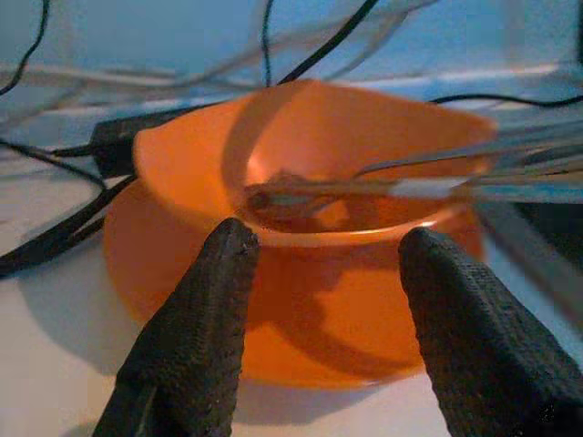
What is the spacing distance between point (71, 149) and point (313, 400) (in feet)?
0.93

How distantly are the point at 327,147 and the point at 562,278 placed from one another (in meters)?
0.17

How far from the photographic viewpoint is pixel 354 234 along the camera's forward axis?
0.14 m

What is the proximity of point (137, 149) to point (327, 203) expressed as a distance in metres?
0.11

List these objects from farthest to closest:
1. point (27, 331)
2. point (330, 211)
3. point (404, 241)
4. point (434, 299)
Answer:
point (330, 211), point (27, 331), point (404, 241), point (434, 299)

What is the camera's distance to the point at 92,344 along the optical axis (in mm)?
179

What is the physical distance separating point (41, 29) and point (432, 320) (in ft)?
1.17

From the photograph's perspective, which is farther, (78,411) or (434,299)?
(78,411)

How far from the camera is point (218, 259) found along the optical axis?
3.25 inches

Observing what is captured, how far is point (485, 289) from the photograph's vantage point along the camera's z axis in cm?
7.0

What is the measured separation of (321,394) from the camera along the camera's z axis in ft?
0.51

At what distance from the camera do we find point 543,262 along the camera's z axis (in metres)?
0.22

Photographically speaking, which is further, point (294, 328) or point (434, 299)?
point (294, 328)

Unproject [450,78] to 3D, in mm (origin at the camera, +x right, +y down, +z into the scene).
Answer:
(159, -144, 373)

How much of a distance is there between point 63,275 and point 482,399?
0.742 feet

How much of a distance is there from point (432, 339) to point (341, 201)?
166 mm

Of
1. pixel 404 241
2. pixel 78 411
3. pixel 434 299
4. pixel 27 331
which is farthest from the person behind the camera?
pixel 27 331

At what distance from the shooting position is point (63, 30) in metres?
0.29

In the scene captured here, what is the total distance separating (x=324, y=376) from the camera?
0.468 ft

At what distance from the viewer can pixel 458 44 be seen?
355 mm

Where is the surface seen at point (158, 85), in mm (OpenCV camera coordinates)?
(-119, -119, 325)

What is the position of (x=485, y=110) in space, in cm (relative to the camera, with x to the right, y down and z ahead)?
(19.7, -11.2, 37.7)

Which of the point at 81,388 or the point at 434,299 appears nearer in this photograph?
the point at 434,299
